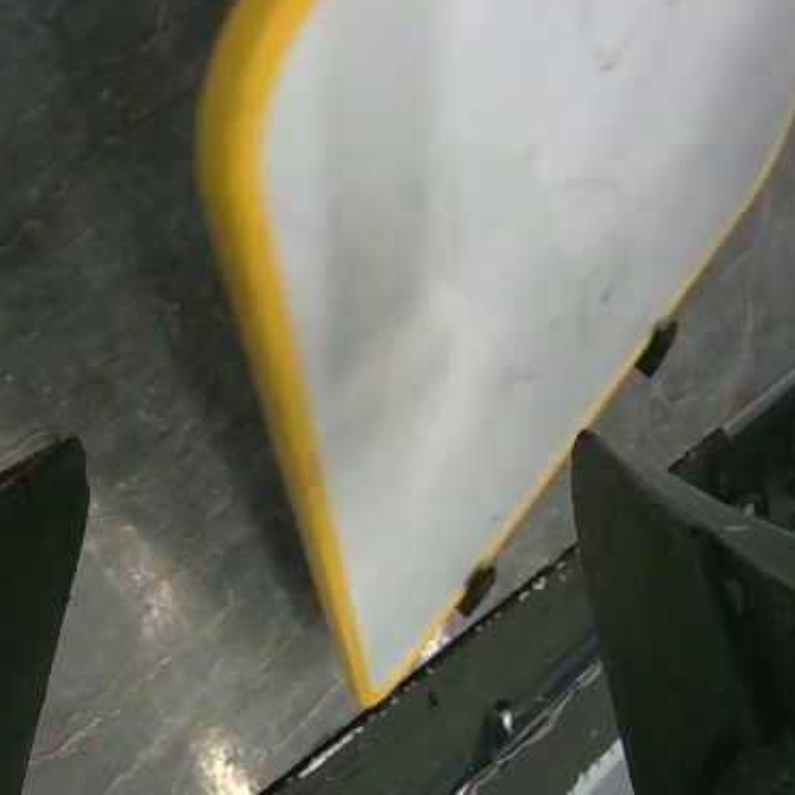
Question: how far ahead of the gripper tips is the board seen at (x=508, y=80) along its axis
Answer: 0.049 metres

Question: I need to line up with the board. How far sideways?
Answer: 0.032 metres right

